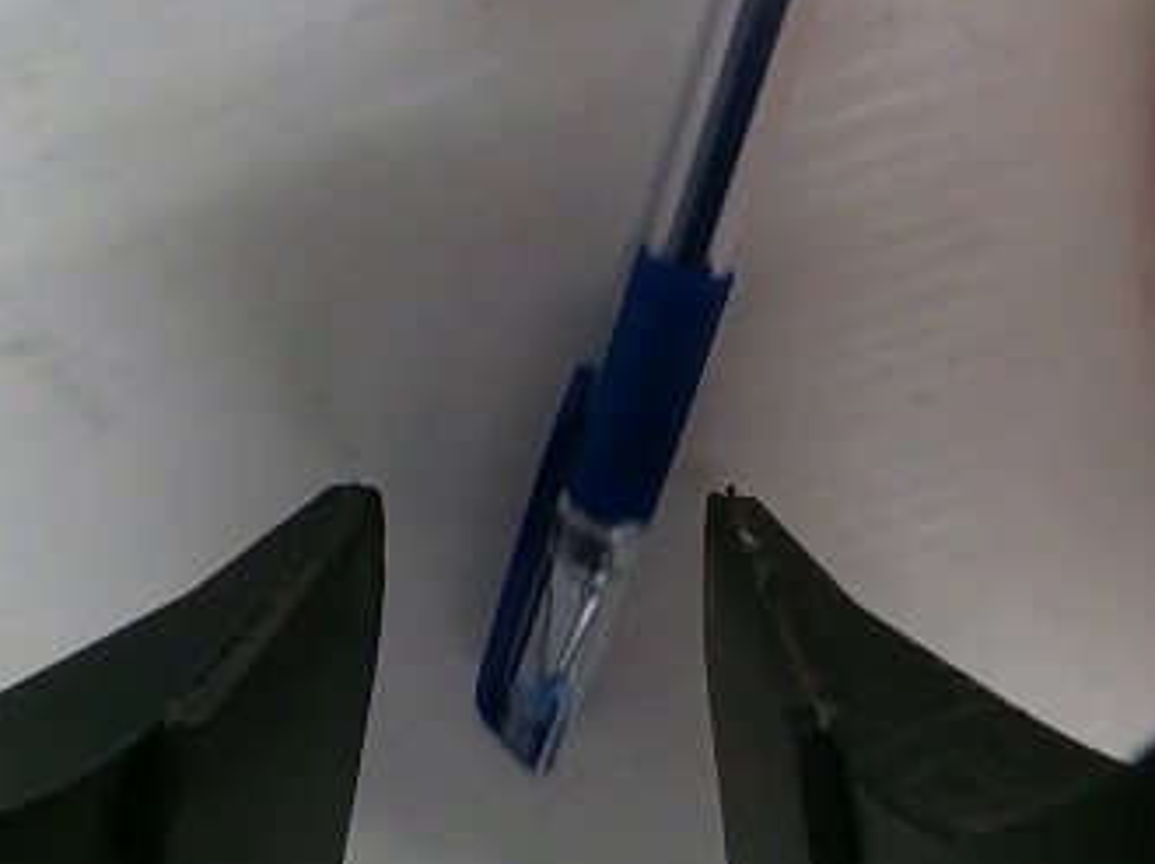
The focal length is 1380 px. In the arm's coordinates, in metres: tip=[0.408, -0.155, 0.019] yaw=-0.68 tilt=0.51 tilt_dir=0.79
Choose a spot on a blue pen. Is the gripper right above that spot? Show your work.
Blue pen: pixel (624, 411)
Where the gripper would land: (536, 509)
Offset right in the picture ≈ 0.009 m
Offset up in the picture ≈ 0.013 m
Picture right, in the arm's axes = (cos(yaw), sin(yaw)) = (cos(-0.68), sin(-0.68)) = (0.778, -0.629)
Picture up, in the arm's axes = (-sin(yaw), cos(yaw)) = (0.629, 0.778)
Move = offset right × picture right + offset up × picture up = 0.009 × (0.778, -0.629) + 0.013 × (0.629, 0.778) = (0.015, 0.004) m
Target = tip + move = (0.408, -0.155) + (0.015, 0.004) = (0.423, -0.151) m
Length of the move = √(0.015² + 0.004²) = 0.016 m
Lined up (within 0.02 m)? 0.016 < 0.02, so yes
